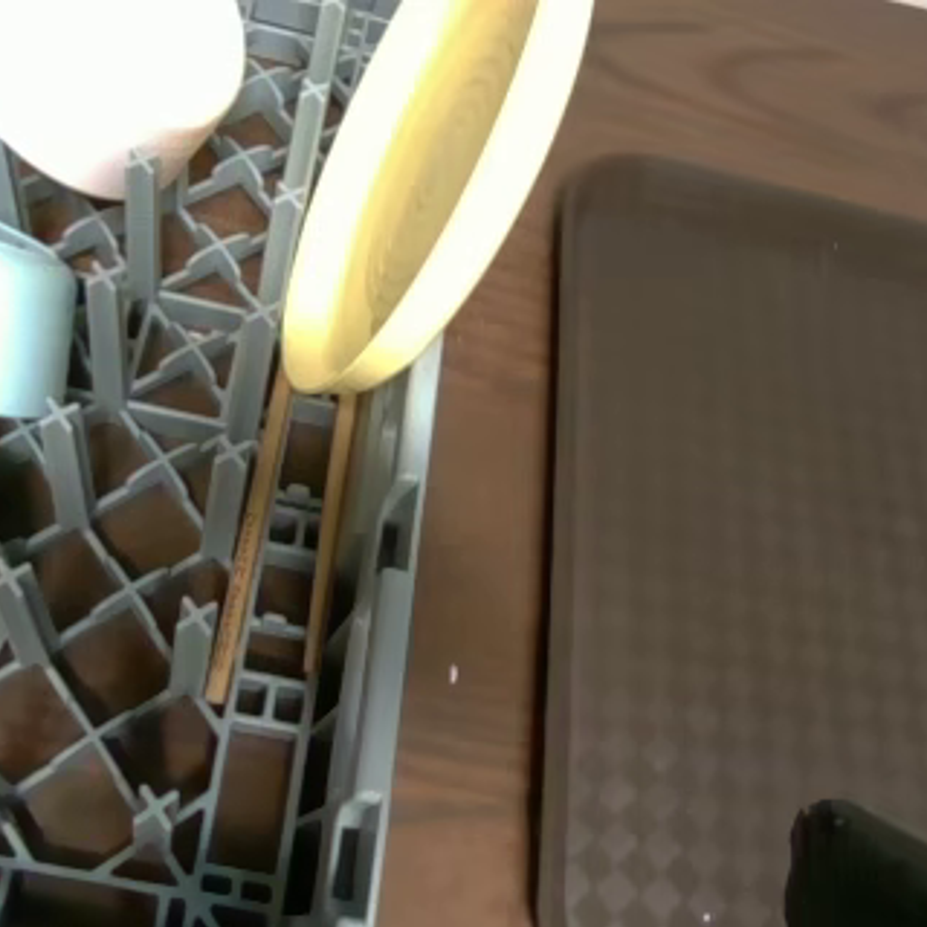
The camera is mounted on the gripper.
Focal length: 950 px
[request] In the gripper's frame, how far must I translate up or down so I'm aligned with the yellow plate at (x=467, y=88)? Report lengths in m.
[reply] It's 0.06 m up in the gripper's frame.
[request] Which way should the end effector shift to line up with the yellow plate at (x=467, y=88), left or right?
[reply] Right for the yellow plate at (x=467, y=88).
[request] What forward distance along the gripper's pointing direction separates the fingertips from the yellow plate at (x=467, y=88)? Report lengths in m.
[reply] I'd say 0.30 m.
